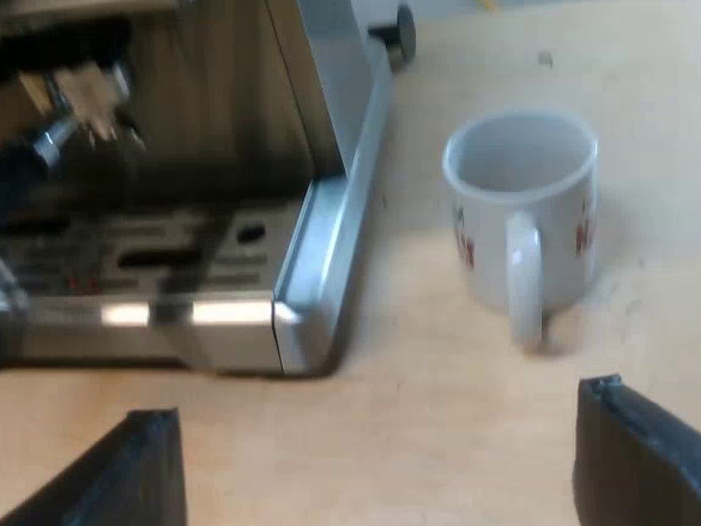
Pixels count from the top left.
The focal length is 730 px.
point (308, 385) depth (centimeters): 42.8
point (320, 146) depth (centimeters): 47.7
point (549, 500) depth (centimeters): 34.7
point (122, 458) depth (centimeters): 9.1
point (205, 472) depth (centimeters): 40.0
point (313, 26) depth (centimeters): 44.2
